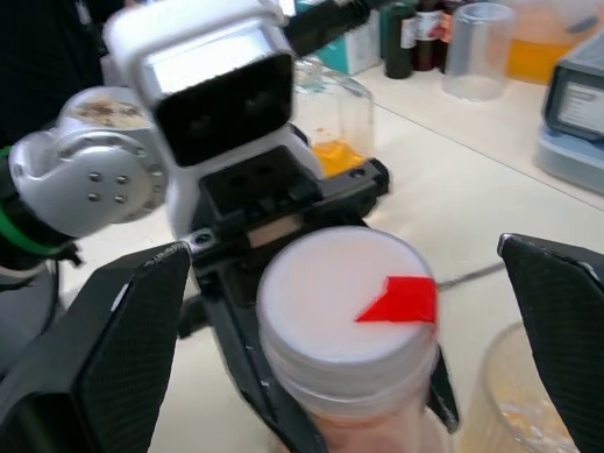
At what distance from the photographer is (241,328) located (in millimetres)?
136

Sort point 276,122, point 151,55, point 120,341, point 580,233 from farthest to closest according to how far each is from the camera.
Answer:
point 580,233 → point 276,122 → point 151,55 → point 120,341

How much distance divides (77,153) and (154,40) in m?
0.105

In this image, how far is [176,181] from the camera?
153mm

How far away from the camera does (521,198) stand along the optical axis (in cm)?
40.2

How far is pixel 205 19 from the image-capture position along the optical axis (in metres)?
0.118

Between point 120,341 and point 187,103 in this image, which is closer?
point 120,341

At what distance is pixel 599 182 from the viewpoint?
383mm

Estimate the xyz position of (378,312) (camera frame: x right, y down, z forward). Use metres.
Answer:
(0.015, 0.017, 0.090)

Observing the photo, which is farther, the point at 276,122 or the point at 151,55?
the point at 276,122

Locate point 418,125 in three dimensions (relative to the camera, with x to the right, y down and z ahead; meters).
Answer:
(0.130, -0.113, 0.508)

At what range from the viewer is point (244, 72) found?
0.381 ft

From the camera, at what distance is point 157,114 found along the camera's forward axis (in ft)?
0.385

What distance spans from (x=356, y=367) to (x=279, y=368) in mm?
19

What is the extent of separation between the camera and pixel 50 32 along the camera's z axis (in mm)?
869

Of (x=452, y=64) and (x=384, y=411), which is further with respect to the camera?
(x=452, y=64)

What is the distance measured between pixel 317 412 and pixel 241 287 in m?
0.058

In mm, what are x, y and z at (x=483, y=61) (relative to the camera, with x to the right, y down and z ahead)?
(204, -186, 508)

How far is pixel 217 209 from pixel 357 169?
53 mm

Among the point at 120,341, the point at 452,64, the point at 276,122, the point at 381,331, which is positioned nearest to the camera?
the point at 120,341

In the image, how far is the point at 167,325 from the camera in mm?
84

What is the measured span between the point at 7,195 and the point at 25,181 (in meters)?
0.014

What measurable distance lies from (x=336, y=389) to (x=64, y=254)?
210mm
